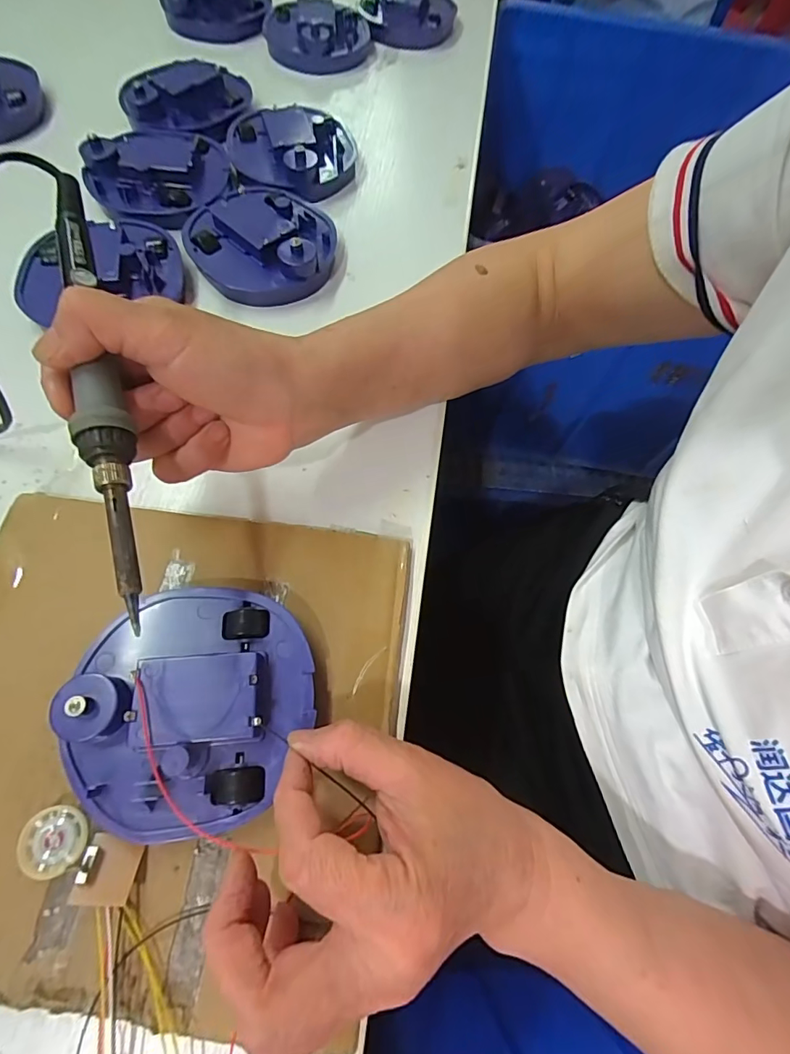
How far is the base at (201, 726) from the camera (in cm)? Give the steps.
Edges: (48, 716), (317, 716)
Real size parallel to the image plane ≈ 12.5 cm
Size in the image = 317 − 48 = 269 px
Focal length ≈ 460 px
Depth = focal length × real size ÷ size in the image = 460 × 12.5 ÷ 269 = 21.4 cm
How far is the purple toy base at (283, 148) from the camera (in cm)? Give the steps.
Edges: (226, 150), (357, 150)
Real size parallel to the image plane ≈ 11.1 cm
Size in the image = 357 − 226 = 131 px
Depth = focal length × real size ÷ size in the image = 460 × 11.1 ÷ 131 = 39.0 cm
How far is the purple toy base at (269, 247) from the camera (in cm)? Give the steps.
Edges: (182, 240), (338, 240)
Real size parallel to the image plane ≈ 11.7 cm
Size in the image = 338 − 182 = 156 px
Depth = focal length × real size ÷ size in the image = 460 × 11.7 ÷ 156 = 34.5 cm
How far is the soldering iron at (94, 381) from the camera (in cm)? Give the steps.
Edges: (59, 175), (137, 636)
Real size parallel to the image plane ≈ 19.1 cm
Size in the image = √((137 − 59)² + (636 − 175)²) = 468 px
Depth = focal length × real size ÷ size in the image = 460 × 19.1 ÷ 468 = 18.8 cm
